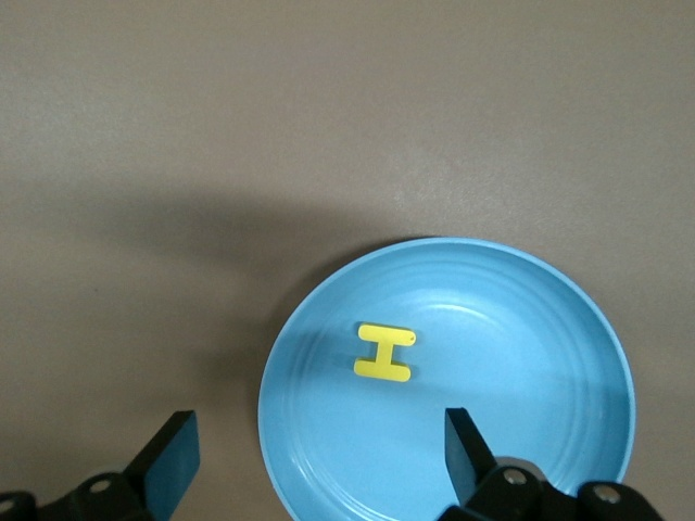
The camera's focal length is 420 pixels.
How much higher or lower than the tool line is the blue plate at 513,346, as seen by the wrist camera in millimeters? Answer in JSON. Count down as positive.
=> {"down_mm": -4}
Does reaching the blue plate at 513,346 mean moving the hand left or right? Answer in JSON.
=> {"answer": "right"}
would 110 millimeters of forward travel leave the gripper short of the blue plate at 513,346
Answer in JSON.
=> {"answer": false}
